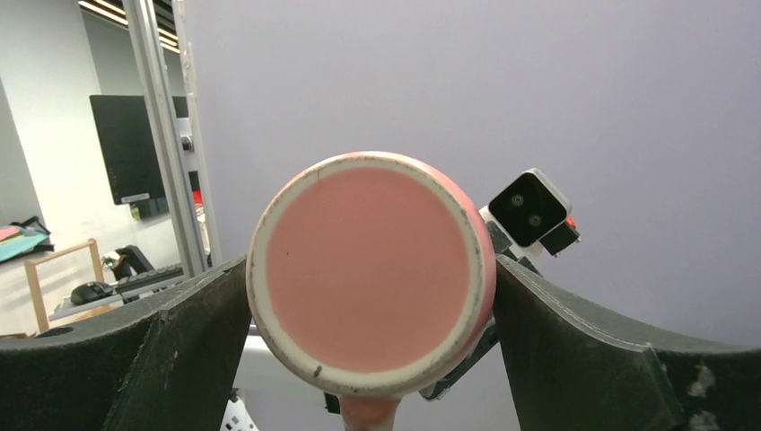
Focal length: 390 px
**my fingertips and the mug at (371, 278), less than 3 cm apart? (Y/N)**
N

